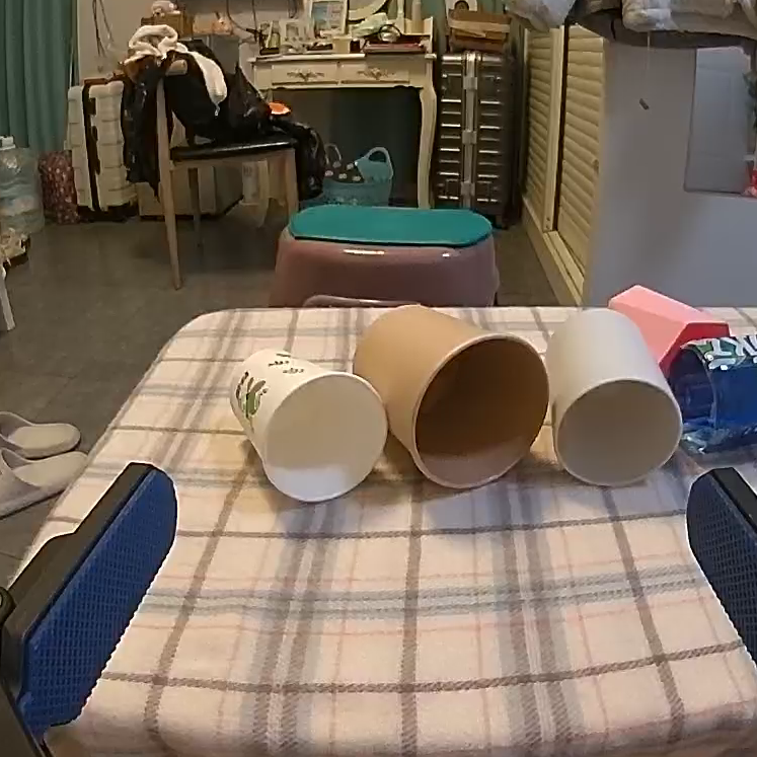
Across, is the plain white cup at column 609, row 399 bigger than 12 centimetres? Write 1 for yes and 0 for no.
0
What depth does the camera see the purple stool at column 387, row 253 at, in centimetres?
Looks like 87.0 centimetres.
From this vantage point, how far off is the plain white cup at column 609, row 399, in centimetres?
Looks like 31.7 centimetres.
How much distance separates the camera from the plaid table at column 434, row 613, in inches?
9.8 inches.
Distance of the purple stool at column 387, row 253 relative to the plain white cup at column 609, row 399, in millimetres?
Looks like 585 millimetres.
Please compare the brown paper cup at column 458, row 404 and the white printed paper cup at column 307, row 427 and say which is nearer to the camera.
That would be the white printed paper cup.
